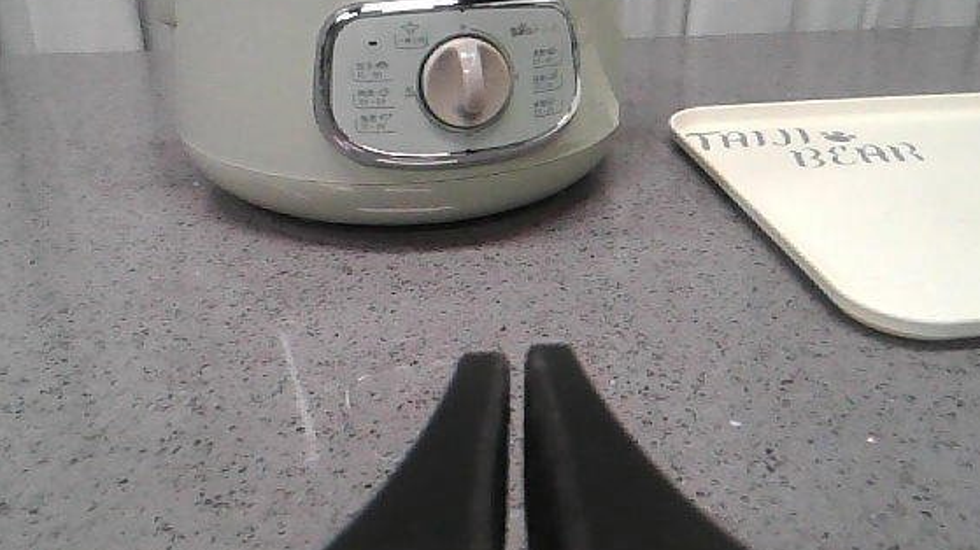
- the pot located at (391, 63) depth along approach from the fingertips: 26.0 cm.
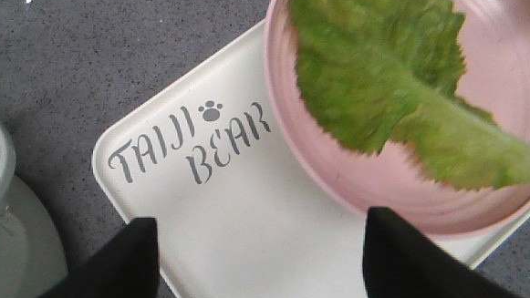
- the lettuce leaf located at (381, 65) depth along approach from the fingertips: 15.7 cm.
